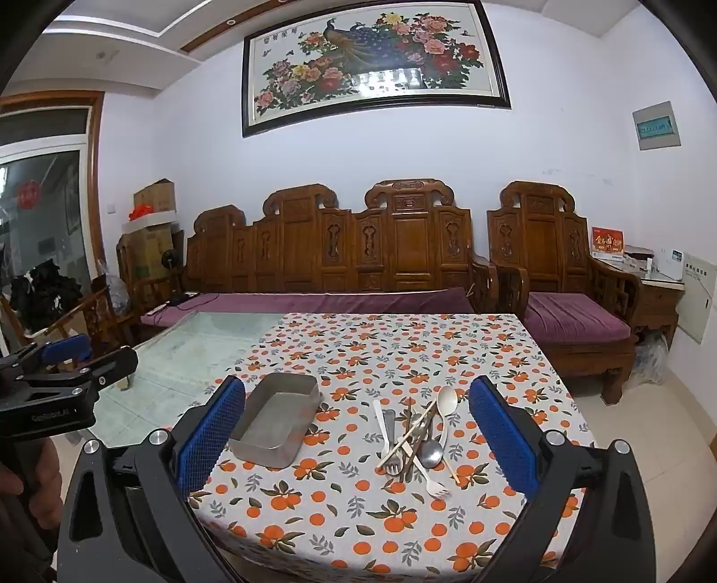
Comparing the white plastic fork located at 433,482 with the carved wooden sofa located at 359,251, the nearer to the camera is the white plastic fork.
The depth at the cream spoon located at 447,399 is 48.9 cm.
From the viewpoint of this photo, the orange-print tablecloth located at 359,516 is 29.2 cm away.
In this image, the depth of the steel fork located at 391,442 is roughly 42.1 cm.
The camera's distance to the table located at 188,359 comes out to 74.3 cm.
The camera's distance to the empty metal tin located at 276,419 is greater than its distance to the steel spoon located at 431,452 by 11.4 cm.
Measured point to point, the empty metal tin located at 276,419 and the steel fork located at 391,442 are 22.7 cm apart.
